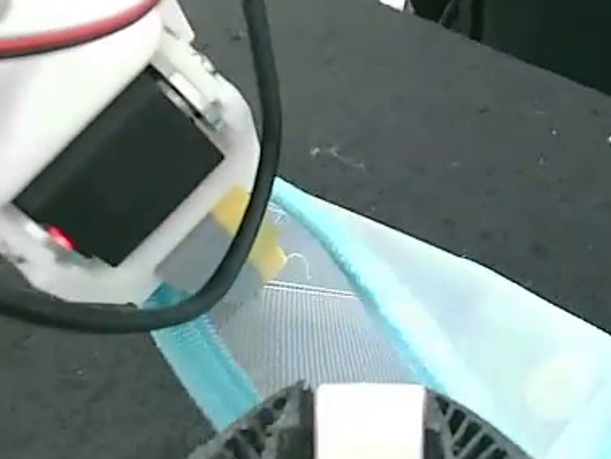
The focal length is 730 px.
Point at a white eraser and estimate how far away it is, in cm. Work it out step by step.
Position in the image: (369, 440)
Edge pixels: (314, 439), (424, 439)
Span in the image = 424 - 314 = 110 px
Actual span ≈ 1.9 cm
Depth = focal length · actual span / span in the image = 730 · 1.9 / 110 = 12.6 cm
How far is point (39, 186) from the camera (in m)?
0.148
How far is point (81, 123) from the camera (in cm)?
14.6
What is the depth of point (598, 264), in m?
0.354
